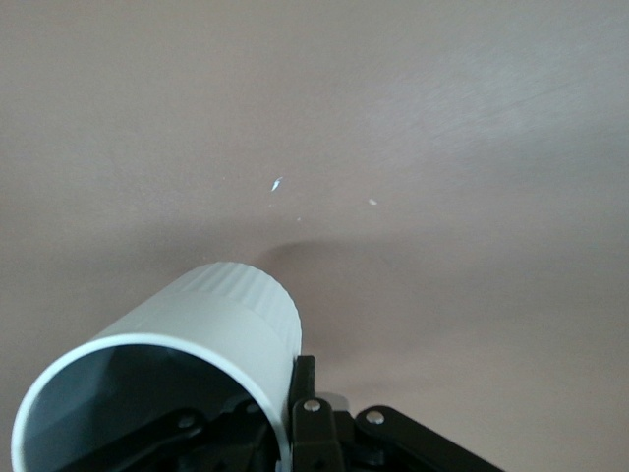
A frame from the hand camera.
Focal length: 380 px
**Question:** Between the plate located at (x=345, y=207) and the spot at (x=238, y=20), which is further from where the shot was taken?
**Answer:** This image doesn't seem to have a plate in it.

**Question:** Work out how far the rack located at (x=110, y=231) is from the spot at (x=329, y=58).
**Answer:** No rack in view, so I can't say.

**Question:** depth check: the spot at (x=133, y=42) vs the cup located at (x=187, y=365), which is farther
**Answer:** I'd go with the spot at (x=133, y=42).

